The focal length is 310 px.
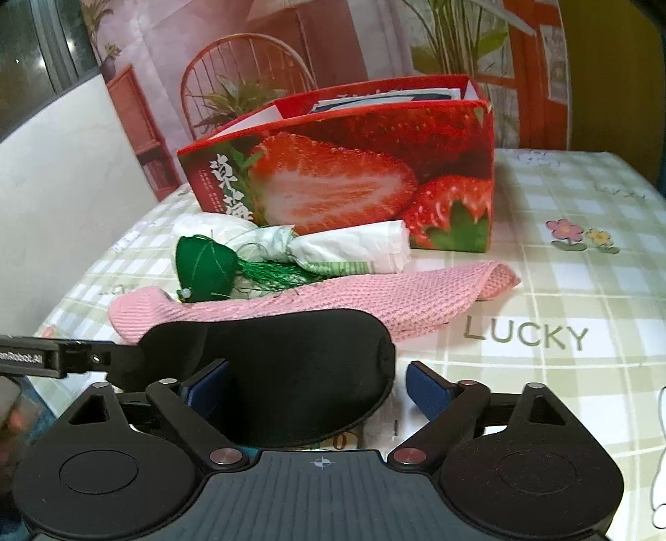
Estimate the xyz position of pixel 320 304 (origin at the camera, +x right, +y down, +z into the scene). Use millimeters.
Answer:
(-8, 21, 196)

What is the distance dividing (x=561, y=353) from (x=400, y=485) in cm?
17.3

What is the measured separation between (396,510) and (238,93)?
30.87 inches

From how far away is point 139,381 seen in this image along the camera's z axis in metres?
0.16

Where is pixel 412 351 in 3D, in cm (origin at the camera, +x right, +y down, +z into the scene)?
(5.1, 5.2, 19.2)

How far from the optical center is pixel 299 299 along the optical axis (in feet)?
0.69

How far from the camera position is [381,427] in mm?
154

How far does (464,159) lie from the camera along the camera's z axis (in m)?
0.20

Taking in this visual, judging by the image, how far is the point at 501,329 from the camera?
18.5cm

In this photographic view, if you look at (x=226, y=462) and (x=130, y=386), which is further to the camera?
(x=130, y=386)

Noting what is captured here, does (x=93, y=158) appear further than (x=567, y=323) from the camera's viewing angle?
Yes

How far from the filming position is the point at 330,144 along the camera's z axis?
232 millimetres

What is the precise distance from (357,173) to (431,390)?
0.602 ft

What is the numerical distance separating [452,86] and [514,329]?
32.3 cm

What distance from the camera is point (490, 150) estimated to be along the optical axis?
0.620 ft

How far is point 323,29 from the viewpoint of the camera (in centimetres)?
47.4

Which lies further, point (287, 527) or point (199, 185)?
point (199, 185)

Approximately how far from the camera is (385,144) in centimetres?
21.6

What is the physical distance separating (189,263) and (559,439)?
0.26 m

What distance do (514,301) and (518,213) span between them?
13.1 cm

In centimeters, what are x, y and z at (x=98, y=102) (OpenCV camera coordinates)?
(-85.9, -65.1, 79.1)

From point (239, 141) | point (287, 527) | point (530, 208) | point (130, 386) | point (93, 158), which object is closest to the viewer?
point (287, 527)

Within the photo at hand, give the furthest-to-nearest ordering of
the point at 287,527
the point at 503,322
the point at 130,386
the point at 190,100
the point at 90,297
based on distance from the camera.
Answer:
the point at 190,100 > the point at 90,297 > the point at 503,322 > the point at 130,386 > the point at 287,527
